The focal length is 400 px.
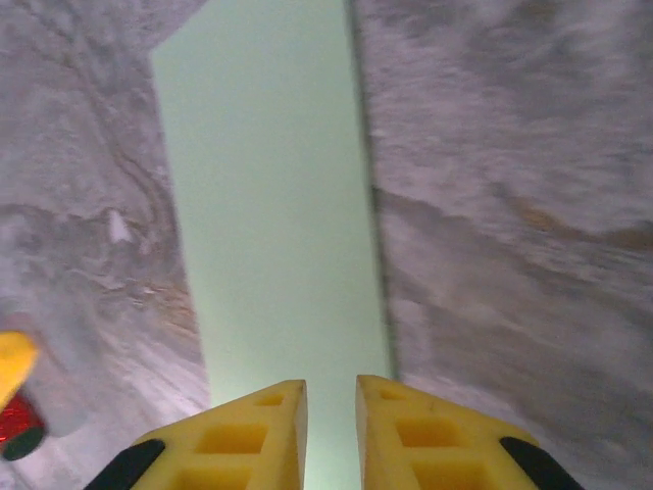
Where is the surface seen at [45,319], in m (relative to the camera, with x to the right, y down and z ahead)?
(-0.232, 0.060, 0.325)

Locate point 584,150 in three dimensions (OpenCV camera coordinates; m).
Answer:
(0.048, -0.018, 0.075)

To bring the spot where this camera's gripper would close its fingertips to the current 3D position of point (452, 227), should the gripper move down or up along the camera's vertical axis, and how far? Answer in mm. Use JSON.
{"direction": "up", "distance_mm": 40}

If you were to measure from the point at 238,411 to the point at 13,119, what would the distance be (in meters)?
0.31

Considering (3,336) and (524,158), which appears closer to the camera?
(524,158)

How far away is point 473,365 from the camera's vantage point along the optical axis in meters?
0.10

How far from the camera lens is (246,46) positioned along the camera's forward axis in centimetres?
12.4

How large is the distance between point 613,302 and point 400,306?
47mm

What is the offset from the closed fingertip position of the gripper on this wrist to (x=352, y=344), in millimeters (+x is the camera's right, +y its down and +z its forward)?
(6, -6, 27)

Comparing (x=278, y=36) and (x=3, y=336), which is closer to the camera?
(x=278, y=36)

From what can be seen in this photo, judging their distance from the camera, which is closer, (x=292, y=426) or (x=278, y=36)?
(x=292, y=426)

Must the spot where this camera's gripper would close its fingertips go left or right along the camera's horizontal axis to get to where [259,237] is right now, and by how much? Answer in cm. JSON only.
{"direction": "left", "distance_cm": 2.5}

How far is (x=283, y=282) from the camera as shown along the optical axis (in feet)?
0.44

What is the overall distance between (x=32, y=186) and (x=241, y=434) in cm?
29.5

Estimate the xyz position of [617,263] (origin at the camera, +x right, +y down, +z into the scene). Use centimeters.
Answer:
(5.5, 0.3, 7.5)

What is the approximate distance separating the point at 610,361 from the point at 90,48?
0.23 metres

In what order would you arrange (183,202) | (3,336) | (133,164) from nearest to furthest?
(183,202), (133,164), (3,336)

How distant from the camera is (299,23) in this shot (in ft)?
0.36

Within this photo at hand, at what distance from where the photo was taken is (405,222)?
0.332ft

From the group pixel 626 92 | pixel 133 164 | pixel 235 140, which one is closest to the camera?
pixel 626 92

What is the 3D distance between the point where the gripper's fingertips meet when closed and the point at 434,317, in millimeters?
32

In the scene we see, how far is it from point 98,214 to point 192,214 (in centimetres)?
9.2

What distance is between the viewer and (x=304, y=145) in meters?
0.12

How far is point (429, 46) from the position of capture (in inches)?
3.50

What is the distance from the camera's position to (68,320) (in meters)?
0.29

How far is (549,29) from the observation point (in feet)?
0.24

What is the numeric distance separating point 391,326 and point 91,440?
314mm
